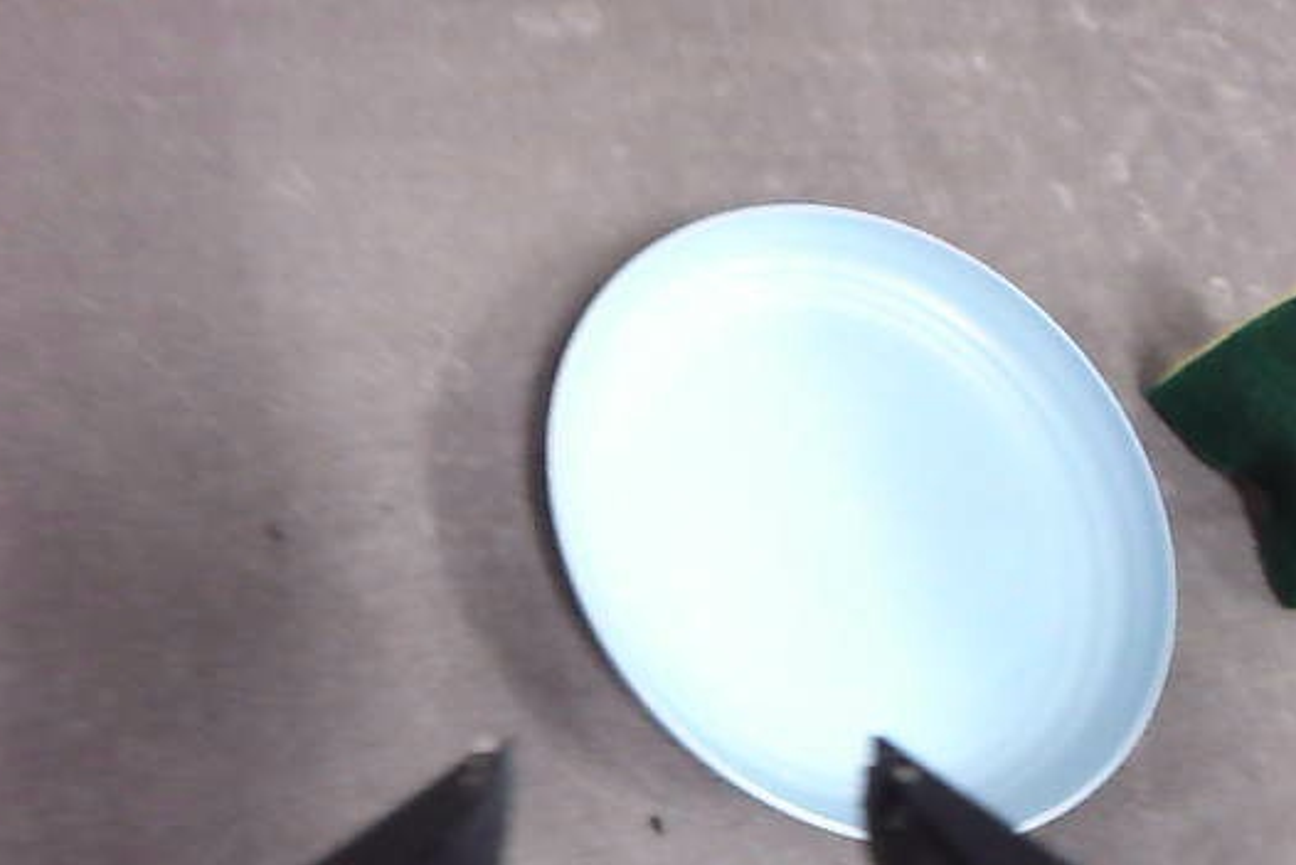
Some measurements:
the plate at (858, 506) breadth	201 mm
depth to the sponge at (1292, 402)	385 mm
